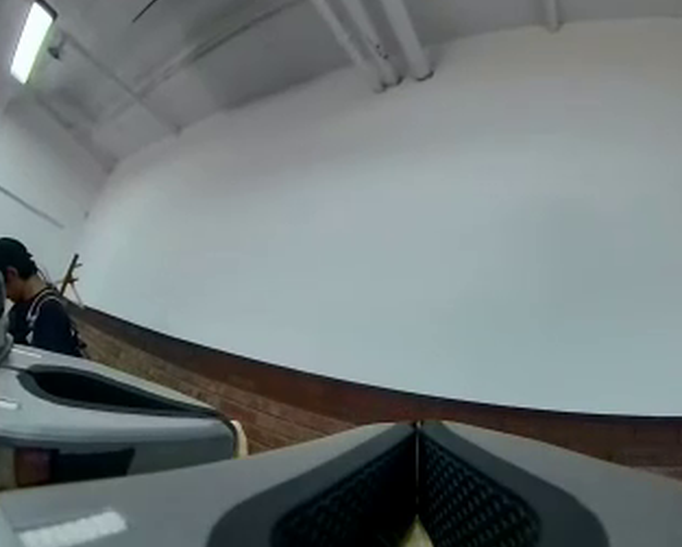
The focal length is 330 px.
Q1. How far back from the lens is the spot at pixel (x=218, y=334)? Roughly is fine.
A1. 5 ft.

Q2. Compute the depth of the spot at pixel (x=173, y=349) in camera coordinates. Roughly is fine.
A2. 6 ft.

Q3. Compute the norm of the vector from the spot at pixel (x=234, y=447) to the spot at pixel (x=190, y=42). Roughly is fine.
A3. 9 ft.

Q4. The spot at pixel (x=149, y=112) from the spot at pixel (x=613, y=53), distance? Roughly is fine.
A4. 11 ft.

Q5. does the spot at pixel (x=190, y=42) sit further than 20 ft away from the lens
A5. No.

